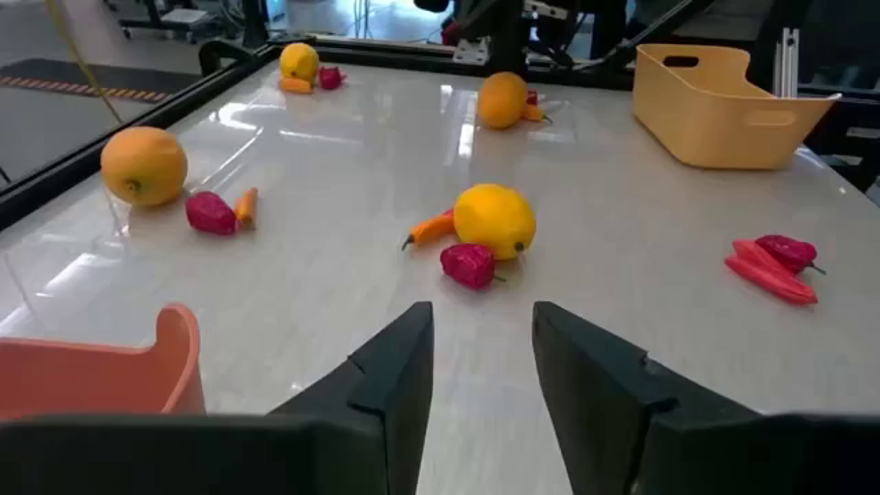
Prompt: Does the lemon at (492,217) fit in 40mm of space side to side? Answer yes or no.
Response: No

Prompt: How far into the scene is the lemon at (492,217), counting from the camera, in millimeters? A rough figure will do.
Response: 301

